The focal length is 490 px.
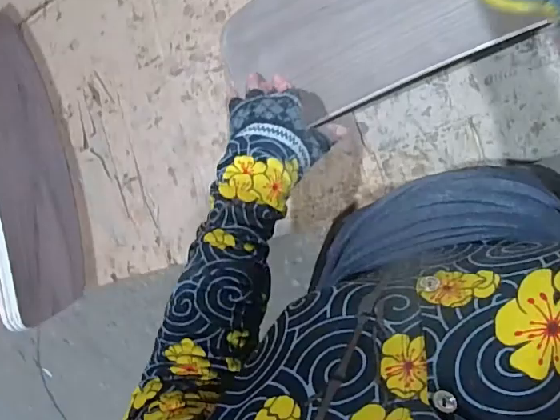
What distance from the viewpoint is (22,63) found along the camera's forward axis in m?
0.689

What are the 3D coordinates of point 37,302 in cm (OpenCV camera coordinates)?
(-36.7, 14.0, 66.0)

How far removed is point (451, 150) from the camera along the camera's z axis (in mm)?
575

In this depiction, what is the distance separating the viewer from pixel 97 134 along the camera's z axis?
71.3 centimetres

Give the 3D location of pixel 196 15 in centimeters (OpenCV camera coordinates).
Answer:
(-12.5, -25.9, 63.5)

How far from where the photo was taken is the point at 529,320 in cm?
22.1

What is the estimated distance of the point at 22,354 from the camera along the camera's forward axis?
6.470 feet

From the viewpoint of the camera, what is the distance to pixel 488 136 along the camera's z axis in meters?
0.555

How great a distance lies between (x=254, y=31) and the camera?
0.580m

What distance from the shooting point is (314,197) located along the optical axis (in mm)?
642

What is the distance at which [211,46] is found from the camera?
636 mm

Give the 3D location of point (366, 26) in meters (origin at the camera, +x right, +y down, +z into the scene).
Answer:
(0.091, -0.203, 0.513)
